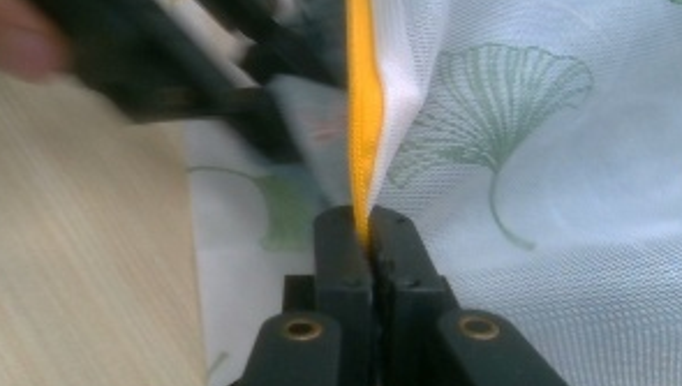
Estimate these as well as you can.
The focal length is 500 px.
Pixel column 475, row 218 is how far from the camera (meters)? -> About 0.20 m.
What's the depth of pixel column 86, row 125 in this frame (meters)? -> About 0.19 m.
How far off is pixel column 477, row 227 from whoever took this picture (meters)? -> About 0.20 m.
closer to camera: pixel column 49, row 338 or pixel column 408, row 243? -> Pixel column 408, row 243.
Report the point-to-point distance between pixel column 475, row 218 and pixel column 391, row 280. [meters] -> About 0.13 m.
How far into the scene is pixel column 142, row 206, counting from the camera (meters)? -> About 0.19 m.
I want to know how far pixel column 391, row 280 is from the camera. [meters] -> About 0.08 m.
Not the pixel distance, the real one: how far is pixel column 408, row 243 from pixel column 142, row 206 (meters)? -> About 0.13 m.
